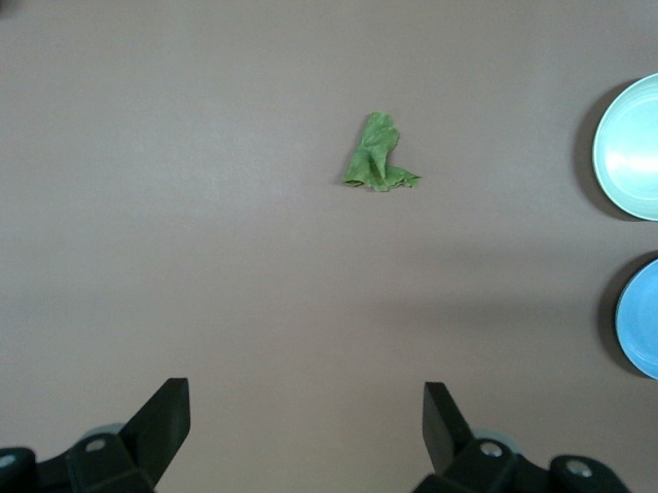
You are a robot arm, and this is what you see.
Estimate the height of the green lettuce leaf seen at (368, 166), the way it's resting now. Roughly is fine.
34 mm
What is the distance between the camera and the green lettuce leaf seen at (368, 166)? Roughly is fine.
555 mm
